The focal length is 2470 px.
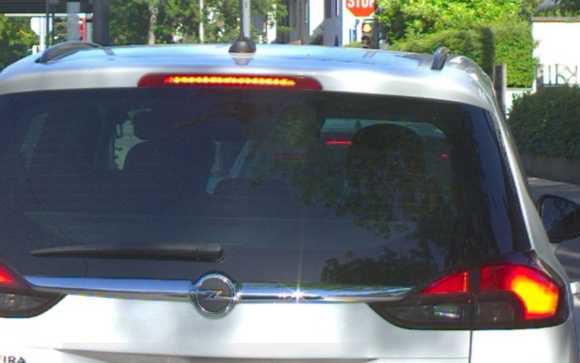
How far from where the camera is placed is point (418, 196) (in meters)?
5.91

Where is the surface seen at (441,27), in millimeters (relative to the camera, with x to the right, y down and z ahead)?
(3465, -3514, 56740)

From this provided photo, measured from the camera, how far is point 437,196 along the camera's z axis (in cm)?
592

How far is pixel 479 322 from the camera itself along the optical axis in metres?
5.90

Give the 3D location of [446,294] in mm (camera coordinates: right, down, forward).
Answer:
(366, 262, 5805)

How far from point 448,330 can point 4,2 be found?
30.0 metres

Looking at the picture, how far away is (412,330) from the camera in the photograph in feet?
19.0

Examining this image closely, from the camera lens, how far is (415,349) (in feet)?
19.0

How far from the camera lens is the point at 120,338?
5845 mm

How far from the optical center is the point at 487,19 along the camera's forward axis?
5697cm

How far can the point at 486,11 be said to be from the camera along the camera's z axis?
56.9m

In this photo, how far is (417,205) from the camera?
19.3 feet

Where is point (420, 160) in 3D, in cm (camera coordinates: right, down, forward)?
(32, -5, 598)
